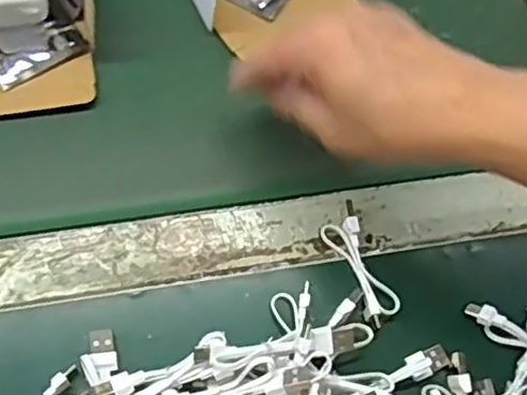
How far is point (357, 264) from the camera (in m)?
0.37
